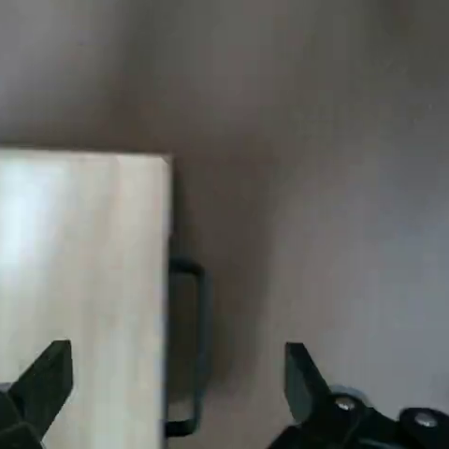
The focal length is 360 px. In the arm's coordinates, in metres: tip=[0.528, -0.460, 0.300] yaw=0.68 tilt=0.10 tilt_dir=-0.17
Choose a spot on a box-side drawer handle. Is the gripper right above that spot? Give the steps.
Box-side drawer handle: pixel (203, 345)
Spot straight below the gripper: (181, 221)
Gap right in the picture ≈ 0.027 m
Gap up in the picture ≈ -0.170 m
Picture right, in the arm's axes = (cos(yaw), sin(yaw)) = (cos(0.68), sin(0.68)) = (0.778, 0.629)
Picture up, in the arm's axes = (-sin(yaw), cos(yaw)) = (-0.629, 0.778)
Move = gap right × picture right + gap up × picture up = 0.027 × (0.778, 0.629) + (-0.170) × (-0.629, 0.778) = (0.128, -0.115) m
Target = tip + move = (0.528, -0.460) + (0.128, -0.115) = (0.656, -0.575) m
Length of the move = √(0.128² + (-0.115)²) = 0.172 m
Lined up (within 0.02 m)? 0.172 ≥ 0.02, so no
